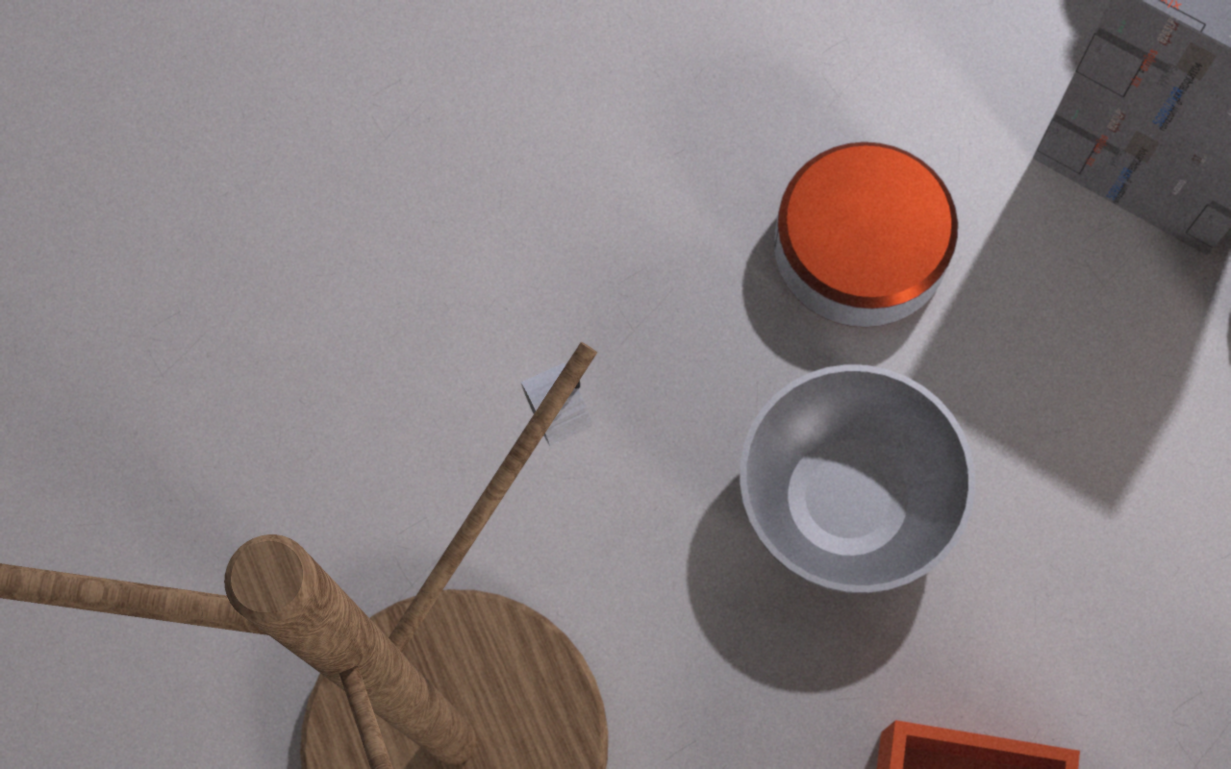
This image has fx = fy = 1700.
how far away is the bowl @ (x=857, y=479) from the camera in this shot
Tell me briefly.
The depth is 31.3 inches.

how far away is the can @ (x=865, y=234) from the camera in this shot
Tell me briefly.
Estimated at 31.4 inches.

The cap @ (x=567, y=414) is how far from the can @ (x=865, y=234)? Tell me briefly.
It's about 11.7 inches.

